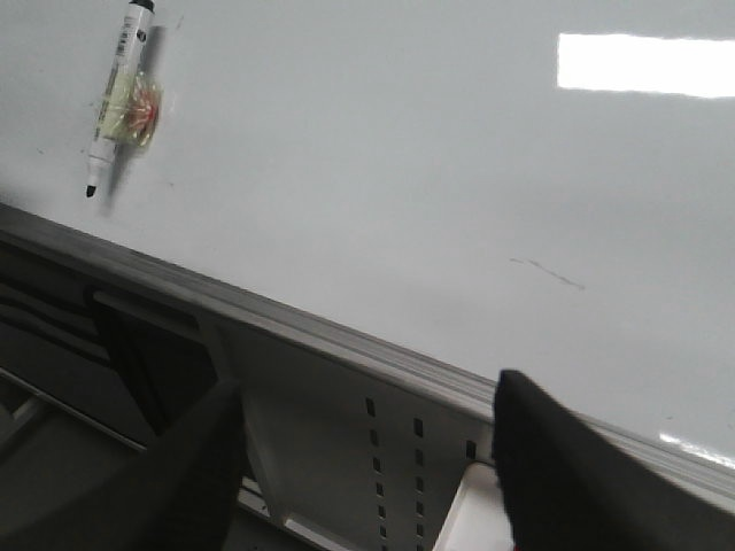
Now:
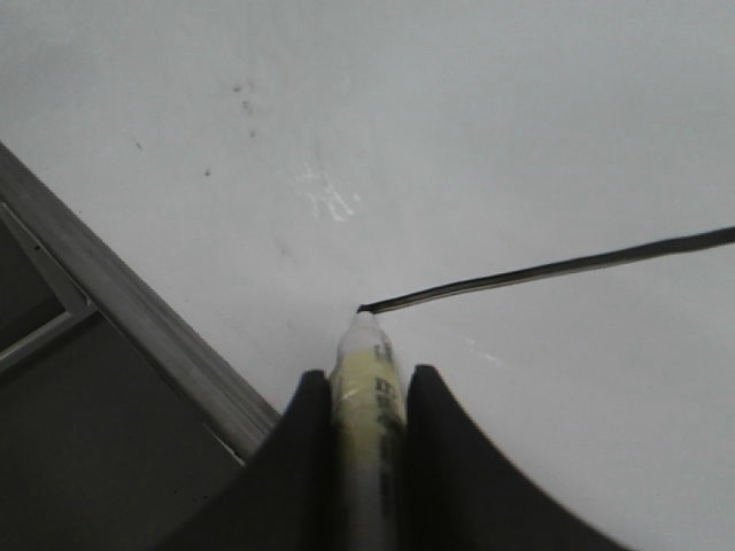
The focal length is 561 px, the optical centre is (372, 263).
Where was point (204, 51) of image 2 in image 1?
[77, 95]
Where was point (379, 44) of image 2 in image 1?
[161, 65]
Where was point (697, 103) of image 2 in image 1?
[283, 50]
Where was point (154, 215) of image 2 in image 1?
[65, 185]
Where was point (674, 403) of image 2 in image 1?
[302, 165]
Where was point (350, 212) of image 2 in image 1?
[164, 143]
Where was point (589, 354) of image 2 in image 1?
[270, 160]
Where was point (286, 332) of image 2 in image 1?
[146, 211]
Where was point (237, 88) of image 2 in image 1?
[97, 107]
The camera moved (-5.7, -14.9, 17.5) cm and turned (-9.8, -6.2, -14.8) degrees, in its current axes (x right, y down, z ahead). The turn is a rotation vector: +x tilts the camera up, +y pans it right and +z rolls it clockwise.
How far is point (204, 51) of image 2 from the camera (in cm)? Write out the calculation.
Same point in image 1: (77, 95)
Lens distortion: small
Corrected for the turn = (77, 95) rotated by (9.8, 6.2, 14.8) degrees = (196, -71)
Disparity in y = -71 - 51 = -122 px
Pixels from centre = -71 - 263 = -334 px
Depth = (focal length * move down - pixels from centre * move ahead) / disparity = (561 * (-14.9) - (-334) * 17.5) / (-122) = (-8358.9 - (-5845)) / (-122) = -2513.9 / (-122) = 20.6 cm
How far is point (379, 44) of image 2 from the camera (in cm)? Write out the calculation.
Same point in image 1: (161, 65)
Lens distortion: small
Corrected for the turn = (161, 65) rotated by (9.8, 6.2, 14.8) degrees = (285, -86)
Disparity in y = -86 - 44 = -130 px
Pixels from centre = -86 - 263 = -349 px
Depth = (focal length * move down - pixels from centre * move ahead) / disparity = (561 * (-14.9) - (-349) * 17.5) / (-130) = (-8358.9 - (-6107.5)) / (-130) = -2251.4 / (-130) = 17.3 cm
